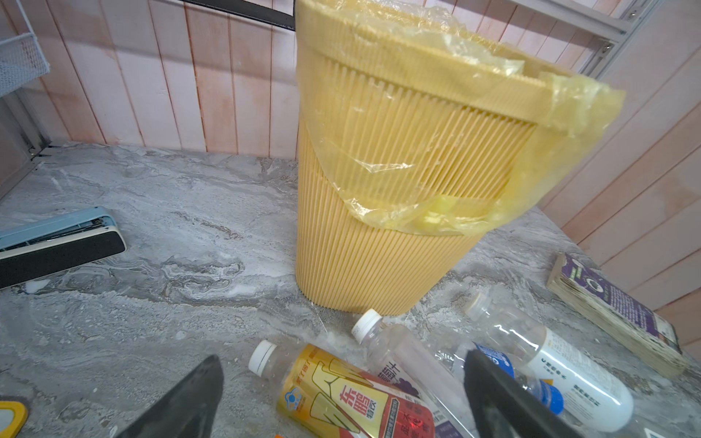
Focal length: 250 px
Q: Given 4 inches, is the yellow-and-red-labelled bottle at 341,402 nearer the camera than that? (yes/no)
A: No.
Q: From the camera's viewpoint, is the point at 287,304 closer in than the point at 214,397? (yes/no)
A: No.
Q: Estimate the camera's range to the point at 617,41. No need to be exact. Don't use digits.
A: Twenty-two inches.
